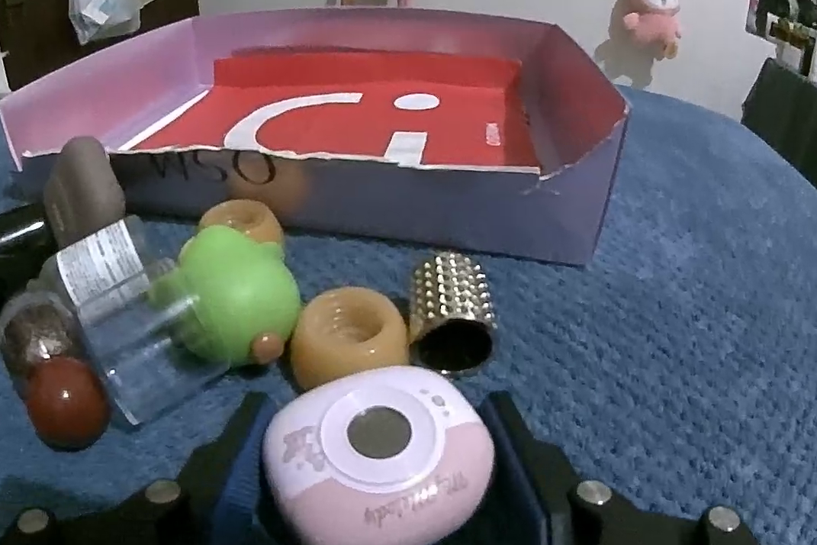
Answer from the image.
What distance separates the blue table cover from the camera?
Depth: 14.4cm.
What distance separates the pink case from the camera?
Depth: 9.0cm.
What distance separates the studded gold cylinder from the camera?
Depth: 12.4cm.
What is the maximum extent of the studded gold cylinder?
3.7cm.
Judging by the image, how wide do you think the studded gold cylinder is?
2.4cm
